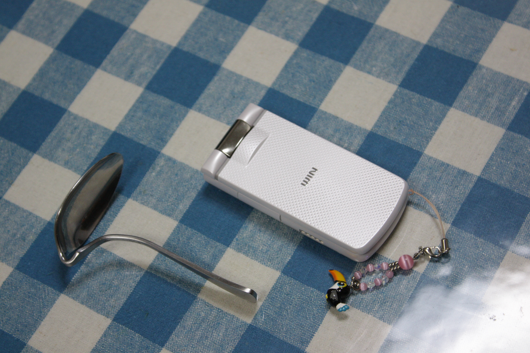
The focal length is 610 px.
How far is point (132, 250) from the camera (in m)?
0.32
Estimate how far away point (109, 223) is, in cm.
32.2
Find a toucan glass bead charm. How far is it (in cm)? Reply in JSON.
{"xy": [383, 268], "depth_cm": 29.8}
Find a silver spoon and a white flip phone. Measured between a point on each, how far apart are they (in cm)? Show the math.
Silver spoon: at (94, 210), depth ≈ 31.6 cm
White flip phone: at (307, 183), depth ≈ 29.8 cm
Difference in the image plane ≈ 11.1 cm
Depth difference = 31.6 - 29.8 = 1.8 cm
Total distance = √(difference in the image plane² + depth difference²) = √(11.1² + 1.8²) = 11.2 cm
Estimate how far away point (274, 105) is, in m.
0.34
